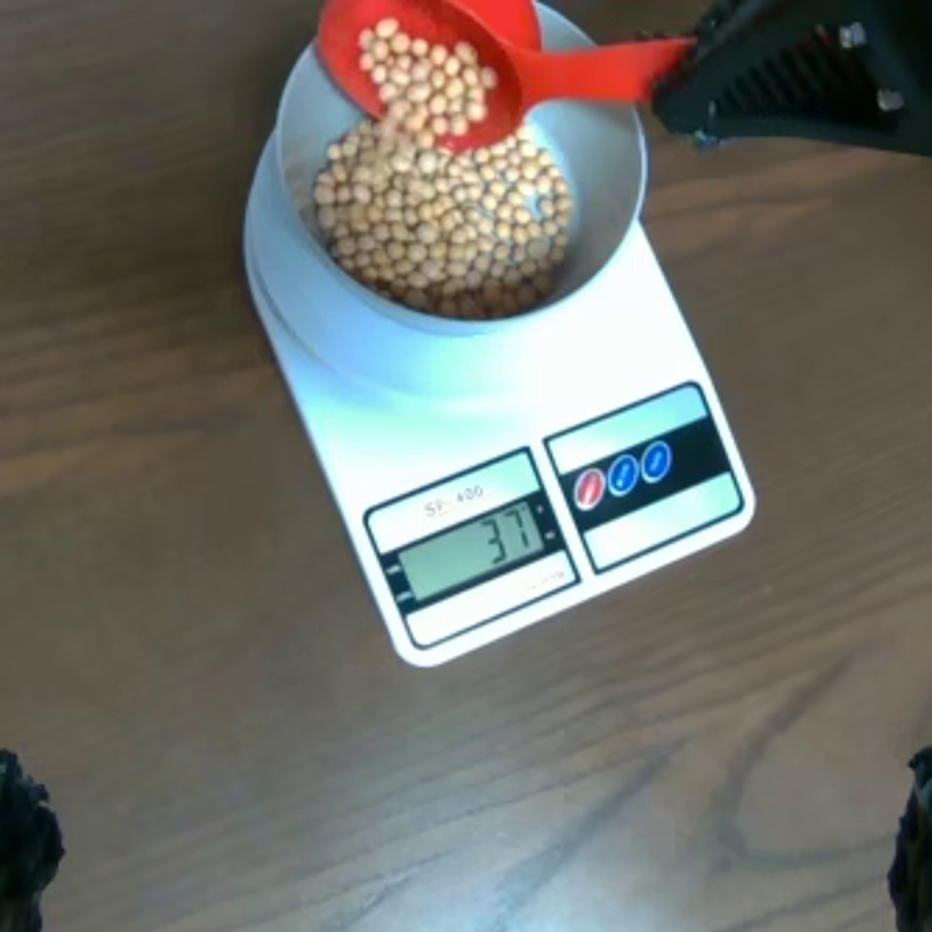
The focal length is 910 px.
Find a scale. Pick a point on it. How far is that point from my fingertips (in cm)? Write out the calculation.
Where the fingertips would meet: pixel (473, 823), depth ≈ 9.5 cm
Scale: pixel (525, 450), depth ≈ 34.3 cm
Forward = object depth − fingertip depth = 34.3 − 9.5 = 24.8 cm
Right of the fingertips ≈ 1.7 cm
Down from the fingertips ≈ -5.3 cm
Straight-line distance = √(forward² + right² + down²) = √(24.8² + 1.7² + (-5.3)²) = 25.4 cm
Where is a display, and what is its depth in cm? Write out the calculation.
Position in the image: (495, 539)
Edge pixels: (408, 577), (534, 524)
Apparent span = √((534 − 408)² + (577 − 524)²) = 137 px
Physical span ≈ 5.1 cm
Depth = focal length × physical span / apparent span = 910 × 5.1 / 137 = 33.9 cm
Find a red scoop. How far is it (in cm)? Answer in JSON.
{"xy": [615, 71], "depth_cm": 24.2}
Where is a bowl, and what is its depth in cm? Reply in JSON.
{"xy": [590, 135], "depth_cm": 32.0}
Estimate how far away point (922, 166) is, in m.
0.413
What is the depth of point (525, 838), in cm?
34.1
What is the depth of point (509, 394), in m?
0.335
